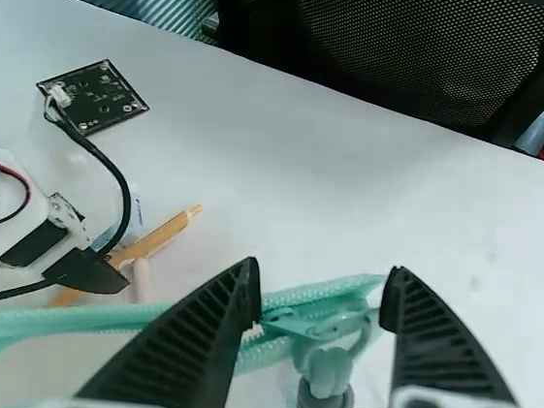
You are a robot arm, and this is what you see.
Query: Find the distance between the point at column 251, row 126 and the point at column 472, row 314.
[A] 1040 mm
[B] 220 mm
[C] 478 mm
Result: B
Query: Camera distance of the point at column 47, row 173?
[A] 726 mm
[B] 1537 mm
[C] 343 mm
Result: C
Query: Please tell me the depth of the point at column 485, row 146 as seen from the camera.
[A] 170 mm
[B] 118 mm
[C] 353 mm
[D] 245 mm
Result: C
Query: Where along the depth axis is the point at column 472, row 314, counting from the camera?
[A] 138 mm
[B] 298 mm
Result: B
Query: Estimate the distance between the camera and the point at column 451, row 166.
[A] 678 mm
[B] 346 mm
[C] 177 mm
Result: B
Query: Of the point at column 202, row 324 and the point at column 457, row 245, which is a longer way from the camera?
[A] the point at column 202, row 324
[B] the point at column 457, row 245
Result: B
Query: does the point at column 251, row 126 exceed 520 mm in distance from the camera
[A] No
[B] Yes
Result: A
